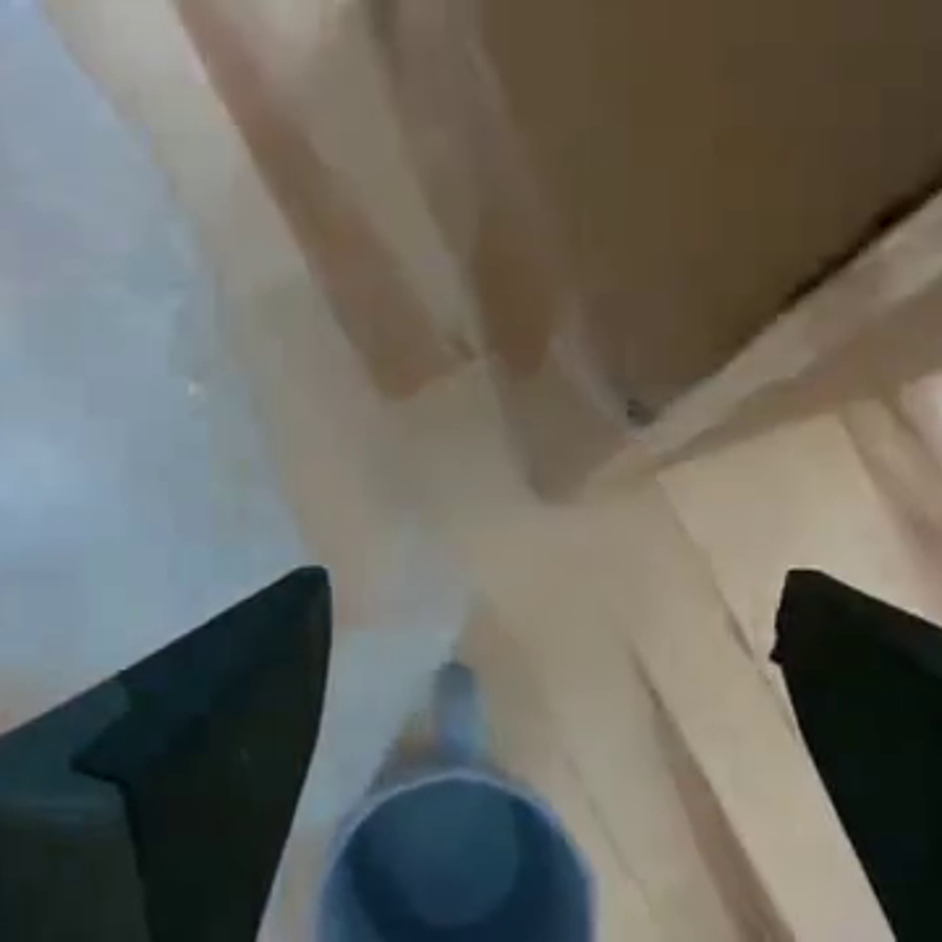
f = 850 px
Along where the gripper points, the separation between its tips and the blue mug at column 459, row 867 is 16.7 cm.
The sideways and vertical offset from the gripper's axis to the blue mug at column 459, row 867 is 2.9 cm to the left and 21.2 cm down.
